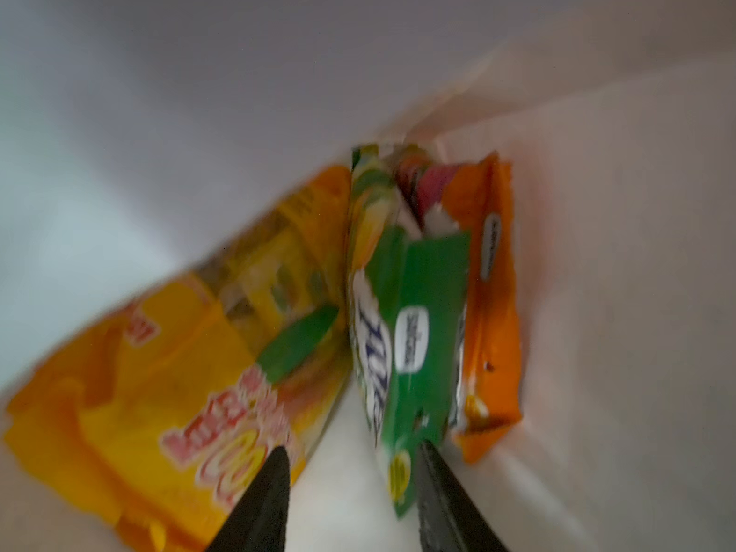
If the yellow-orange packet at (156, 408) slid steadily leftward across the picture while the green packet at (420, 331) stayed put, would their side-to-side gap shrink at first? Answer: no
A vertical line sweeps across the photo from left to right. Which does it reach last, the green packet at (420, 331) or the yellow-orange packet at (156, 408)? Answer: the green packet
